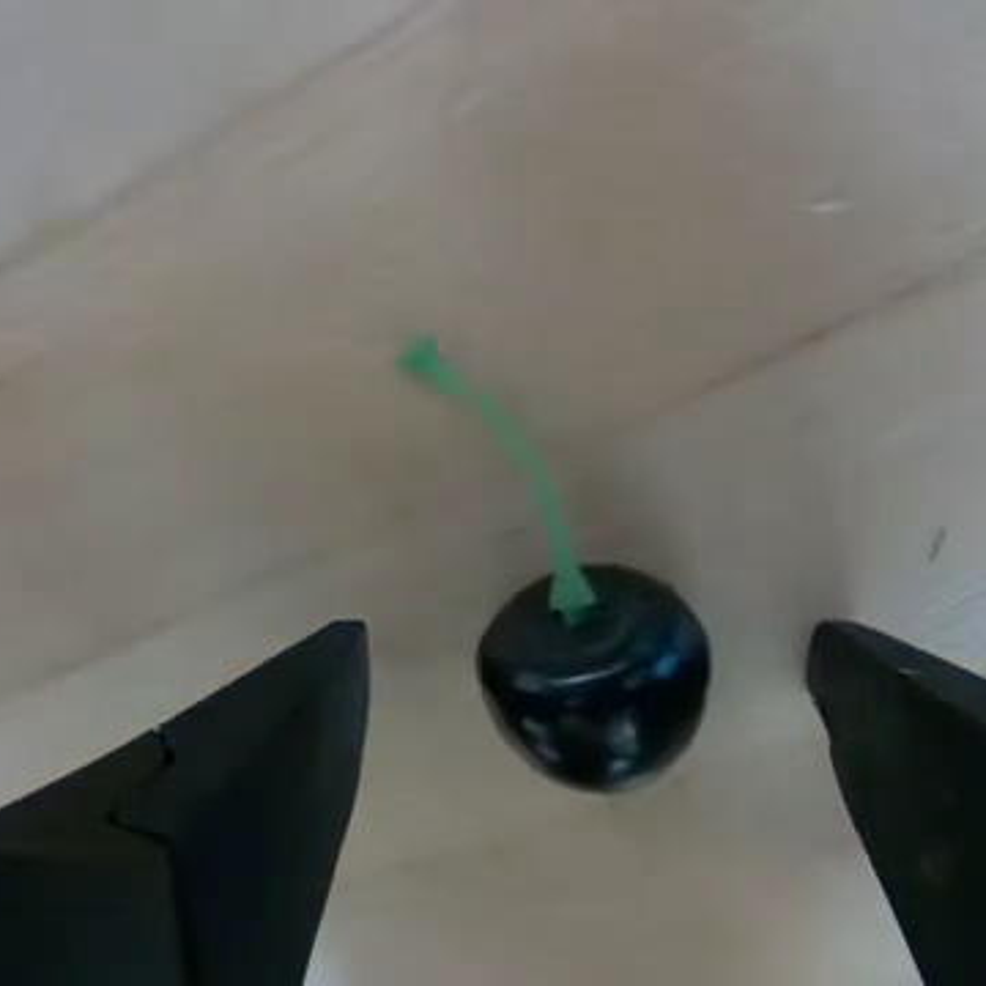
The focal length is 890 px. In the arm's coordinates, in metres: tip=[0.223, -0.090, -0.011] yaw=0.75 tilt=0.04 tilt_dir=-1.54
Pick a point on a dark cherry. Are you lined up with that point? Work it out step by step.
Dark cherry: at (595, 675)
Where the gripper would land: (571, 656)
Error right in the picture: about 0.002 m
Error up in the picture: about 0.002 m
Picture right, in the arm's axes = (cos(yaw), sin(yaw)) = (cos(0.75), sin(0.75)) = (0.732, 0.682)
Picture up, in the arm's axes = (-sin(yaw), cos(yaw)) = (-0.682, 0.732)
Move = error right * picture right + error up * picture up = 0.002 * (0.732, 0.682) + 0.002 * (-0.682, 0.732) = (0.000, 0.003) m
Goal = tip + move = (0.223, -0.090) + (0.000, 0.003) = (0.223, -0.087) m
Length of the move = sqrt(0.000^2 + 0.003^2) = 0.003 m
Lined up (within 0.02 m)? 0.003 < 0.02, so yes
